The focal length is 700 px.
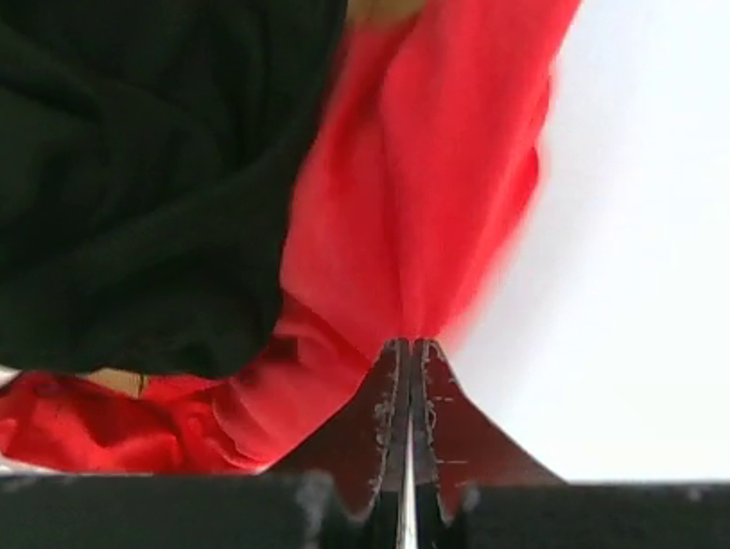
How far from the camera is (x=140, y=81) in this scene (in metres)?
0.219

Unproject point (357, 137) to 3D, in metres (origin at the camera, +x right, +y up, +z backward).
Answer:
(-0.002, 0.045, -0.229)

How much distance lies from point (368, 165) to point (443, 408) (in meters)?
0.132

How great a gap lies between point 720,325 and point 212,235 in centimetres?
24.7

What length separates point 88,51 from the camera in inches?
8.71

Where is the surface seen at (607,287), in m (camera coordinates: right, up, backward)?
(0.119, -0.006, -0.337)

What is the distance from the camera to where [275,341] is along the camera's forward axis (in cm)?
25.8

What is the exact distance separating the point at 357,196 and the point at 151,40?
0.081 m

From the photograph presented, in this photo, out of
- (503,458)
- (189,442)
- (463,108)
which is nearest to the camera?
(503,458)

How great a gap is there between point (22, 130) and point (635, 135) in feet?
0.893

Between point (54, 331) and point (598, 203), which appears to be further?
point (598, 203)

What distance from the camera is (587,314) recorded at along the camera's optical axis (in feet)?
1.105

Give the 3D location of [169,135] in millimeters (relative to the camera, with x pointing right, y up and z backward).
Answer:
(-59, 43, -217)

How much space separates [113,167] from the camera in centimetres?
21.3

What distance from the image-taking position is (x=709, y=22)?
1.132ft

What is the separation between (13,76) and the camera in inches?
8.23

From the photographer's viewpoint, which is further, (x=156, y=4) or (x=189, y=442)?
(x=189, y=442)

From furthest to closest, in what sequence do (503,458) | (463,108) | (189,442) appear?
(189,442) → (463,108) → (503,458)

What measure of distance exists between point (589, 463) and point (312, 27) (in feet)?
0.764

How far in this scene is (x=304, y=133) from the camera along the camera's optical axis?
230mm

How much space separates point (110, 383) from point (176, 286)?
0.346ft

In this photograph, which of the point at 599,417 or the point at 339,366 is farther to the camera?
the point at 599,417

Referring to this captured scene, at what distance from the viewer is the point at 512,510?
3.3 centimetres
